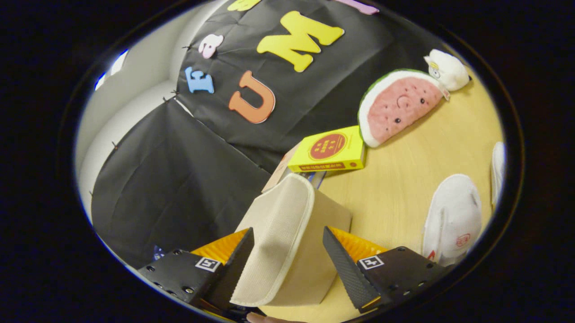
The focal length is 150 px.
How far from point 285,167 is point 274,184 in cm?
9.4

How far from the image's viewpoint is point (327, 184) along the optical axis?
0.456 metres

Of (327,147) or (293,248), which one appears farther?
(327,147)

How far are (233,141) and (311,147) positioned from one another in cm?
74.9

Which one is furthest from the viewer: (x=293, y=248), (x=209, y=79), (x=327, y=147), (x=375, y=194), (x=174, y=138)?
(x=174, y=138)

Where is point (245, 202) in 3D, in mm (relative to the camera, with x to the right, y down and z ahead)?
(-335, 325, 975)

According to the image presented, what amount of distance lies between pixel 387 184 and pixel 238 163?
1.001 metres

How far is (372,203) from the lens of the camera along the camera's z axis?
0.842 feet

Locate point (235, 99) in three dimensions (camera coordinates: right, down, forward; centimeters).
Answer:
(-36.7, -47.8, 79.6)

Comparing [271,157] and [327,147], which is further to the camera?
[271,157]

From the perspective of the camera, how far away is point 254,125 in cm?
88.6

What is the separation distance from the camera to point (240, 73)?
644 millimetres

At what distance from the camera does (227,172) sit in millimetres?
999

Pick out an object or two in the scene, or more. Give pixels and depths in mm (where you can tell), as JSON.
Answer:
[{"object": "box", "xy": [310, 251]}, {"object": "tabletop", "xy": [404, 179], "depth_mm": 224}]

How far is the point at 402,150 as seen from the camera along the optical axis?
0.276 meters

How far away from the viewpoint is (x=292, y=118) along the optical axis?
29.62 inches

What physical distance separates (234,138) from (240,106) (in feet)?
0.994

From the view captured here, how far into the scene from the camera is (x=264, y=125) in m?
0.859
